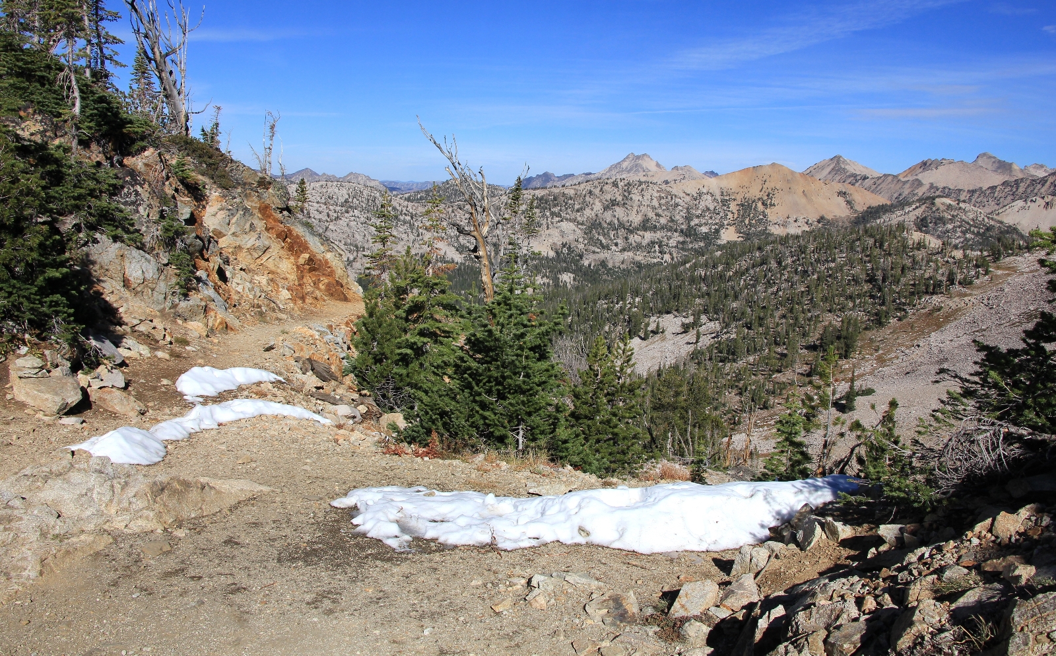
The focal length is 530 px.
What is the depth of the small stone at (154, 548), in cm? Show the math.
Edges: (142, 551), (168, 542)
Real span: about 31.9 cm
Span in the image = sqrt((168 - 142)^2 + (551 - 542)^2) = 28 px
Distance from the camera = focal length * real span / span in the image = 530 * 31.9 / 28 = 603.8 cm
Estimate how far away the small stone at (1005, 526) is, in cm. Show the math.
Edges: (1017, 513), (1000, 540)
Real span: about 26.2 cm
Span in the image = sqrt((1017 - 1000)^2 + (540 - 513)^2) = 32 px
Distance from the camera = focal length * real span / span in the image = 530 * 26.2 / 32 = 433.9 cm
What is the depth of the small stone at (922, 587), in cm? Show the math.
Edges: (904, 603), (937, 575)
Real span: about 31.5 cm
Span in the image = sqrt((937 - 904)^2 + (603 - 575)^2) = 43 px
Distance from the camera = focal length * real span / span in the image = 530 * 31.5 / 43 = 388.3 cm
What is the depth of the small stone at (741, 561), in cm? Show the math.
Edges: (743, 545), (743, 574)
Real span: about 32.2 cm
Span in the image = 574 - 545 = 29 px
Distance from the camera = focal length * real span / span in the image = 530 * 32.2 / 29 = 588.5 cm
